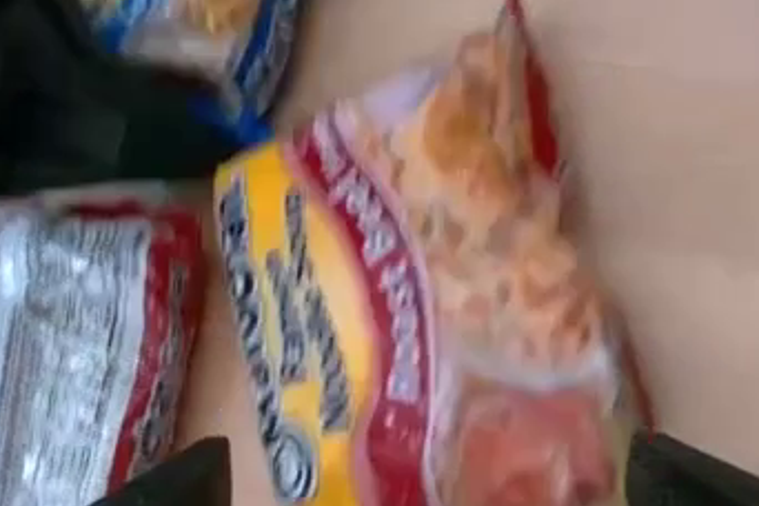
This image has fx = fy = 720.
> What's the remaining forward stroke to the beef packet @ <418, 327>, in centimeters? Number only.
6.3
